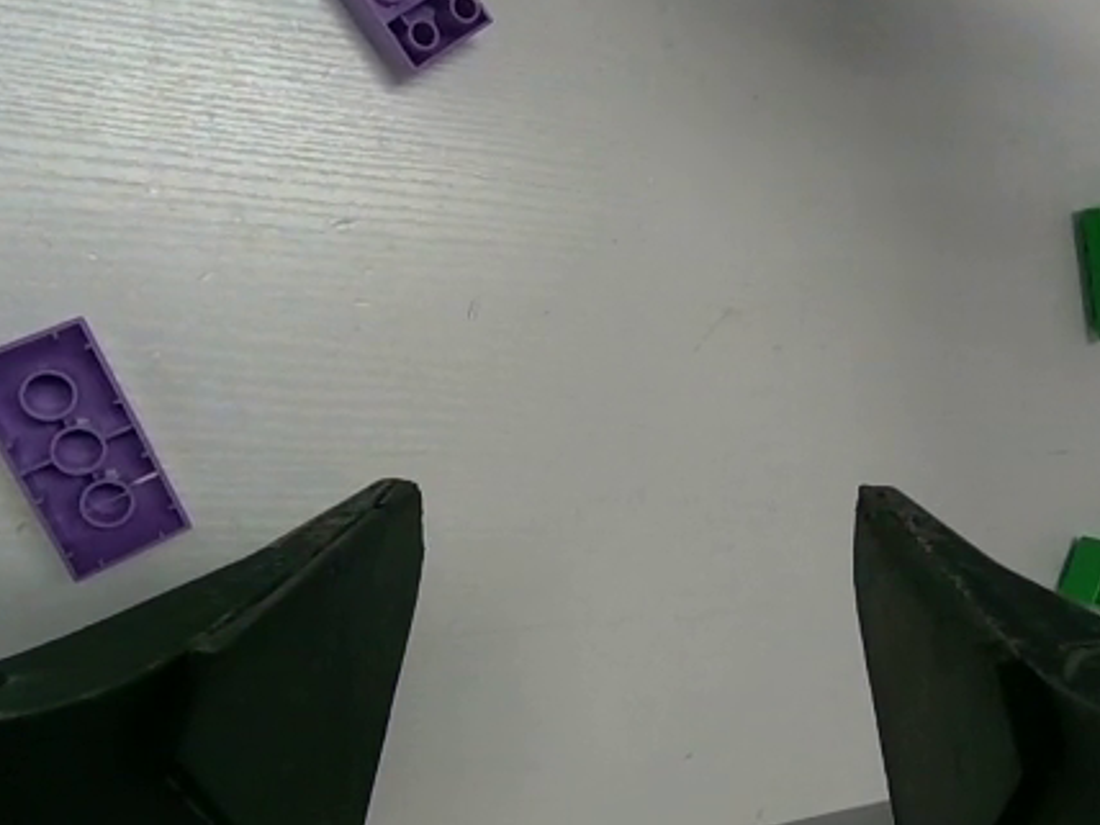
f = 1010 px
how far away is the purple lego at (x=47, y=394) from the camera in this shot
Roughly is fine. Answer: Approx. 26 cm
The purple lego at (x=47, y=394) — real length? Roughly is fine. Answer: Approx. 6 cm
